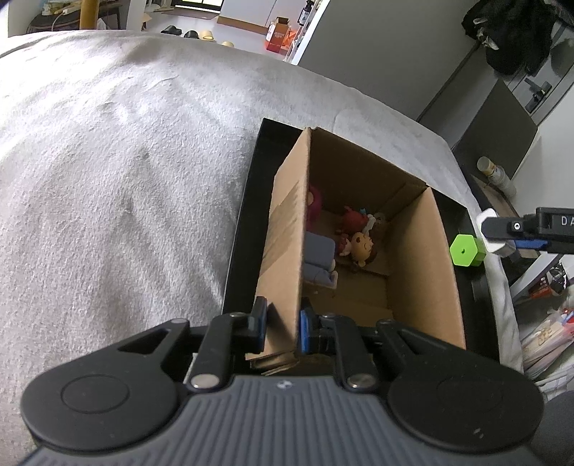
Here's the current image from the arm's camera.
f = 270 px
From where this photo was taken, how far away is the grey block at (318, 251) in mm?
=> The grey block at (318, 251) lies at roughly 218 millimetres from the camera.
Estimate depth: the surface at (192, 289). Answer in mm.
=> The camera sees the surface at (192, 289) at a depth of 216 millimetres.
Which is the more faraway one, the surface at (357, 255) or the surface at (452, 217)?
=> Of the pair the surface at (357, 255) and the surface at (452, 217), the one farther out is the surface at (452, 217).
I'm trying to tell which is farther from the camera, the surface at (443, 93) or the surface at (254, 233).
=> Checking the surface at (443, 93) against the surface at (254, 233), the farther from the camera turns out to be the surface at (443, 93).
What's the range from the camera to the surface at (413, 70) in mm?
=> In camera coordinates, the surface at (413, 70) has a depth of 1261 millimetres.
